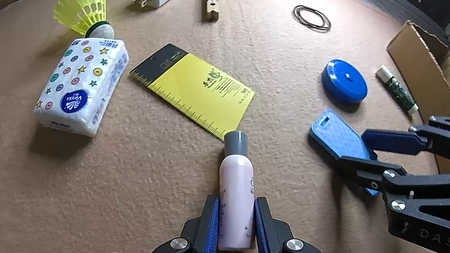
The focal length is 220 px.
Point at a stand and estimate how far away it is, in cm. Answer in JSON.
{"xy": [335, 133], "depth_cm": 16.2}
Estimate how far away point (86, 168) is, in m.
0.124
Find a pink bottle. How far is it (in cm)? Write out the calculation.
Position in the image: (235, 176)
Opposite edges: (219, 190), (254, 190)
Size in the image = 254 − 219 = 35 px
Physical size ≈ 1.9 cm
Distance = focal length × physical size / size in the image = 220 × 1.9 / 35 = 11.9 cm
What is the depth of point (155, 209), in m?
0.125
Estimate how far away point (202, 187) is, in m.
0.135
